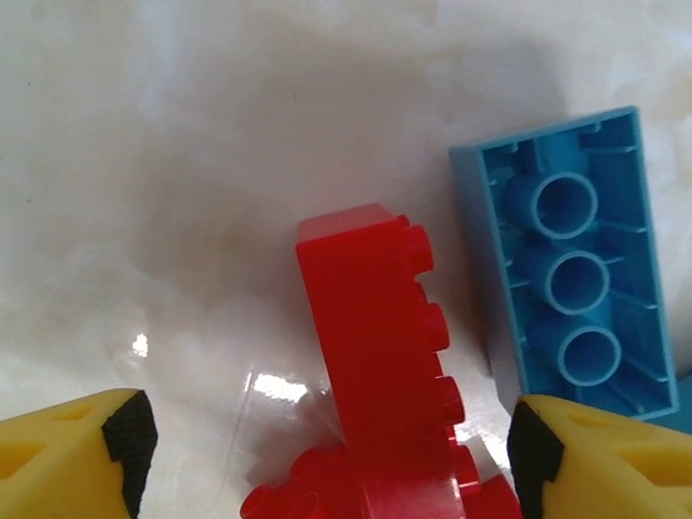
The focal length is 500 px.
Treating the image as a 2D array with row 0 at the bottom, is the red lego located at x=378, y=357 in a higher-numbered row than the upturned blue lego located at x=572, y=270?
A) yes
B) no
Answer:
B) no
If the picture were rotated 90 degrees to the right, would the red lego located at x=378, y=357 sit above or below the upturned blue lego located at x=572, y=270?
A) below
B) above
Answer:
B) above
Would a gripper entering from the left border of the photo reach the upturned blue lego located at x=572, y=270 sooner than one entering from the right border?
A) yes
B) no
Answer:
B) no
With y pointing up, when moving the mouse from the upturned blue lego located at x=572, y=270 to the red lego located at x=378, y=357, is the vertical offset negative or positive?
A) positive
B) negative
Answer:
B) negative
